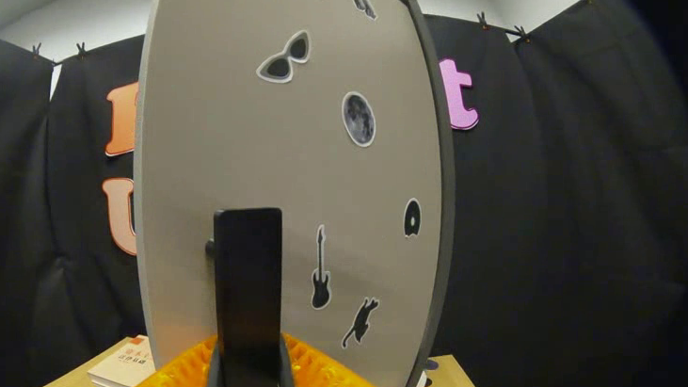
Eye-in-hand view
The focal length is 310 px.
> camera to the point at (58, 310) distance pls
About 668 mm.
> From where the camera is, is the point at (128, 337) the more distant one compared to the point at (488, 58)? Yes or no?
No.
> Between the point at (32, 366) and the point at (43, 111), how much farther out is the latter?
About 252 mm.
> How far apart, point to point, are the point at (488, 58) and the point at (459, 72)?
About 180 mm.
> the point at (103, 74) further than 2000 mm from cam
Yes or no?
No.
